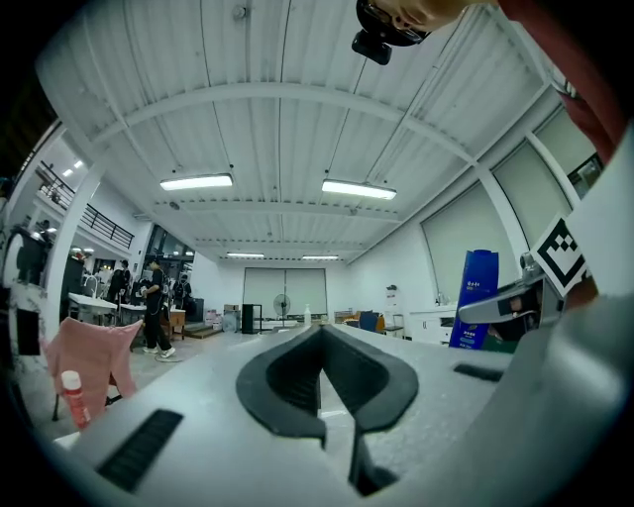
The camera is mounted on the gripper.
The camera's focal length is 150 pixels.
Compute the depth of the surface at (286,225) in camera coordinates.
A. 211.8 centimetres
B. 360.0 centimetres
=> B
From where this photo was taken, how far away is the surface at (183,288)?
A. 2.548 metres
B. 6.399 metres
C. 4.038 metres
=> C
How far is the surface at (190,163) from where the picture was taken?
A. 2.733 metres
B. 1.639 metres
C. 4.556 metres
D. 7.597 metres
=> B
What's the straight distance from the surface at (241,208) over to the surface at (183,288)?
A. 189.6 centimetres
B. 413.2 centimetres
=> B
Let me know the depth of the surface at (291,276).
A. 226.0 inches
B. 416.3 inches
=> A
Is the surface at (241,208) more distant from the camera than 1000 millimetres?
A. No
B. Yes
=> B
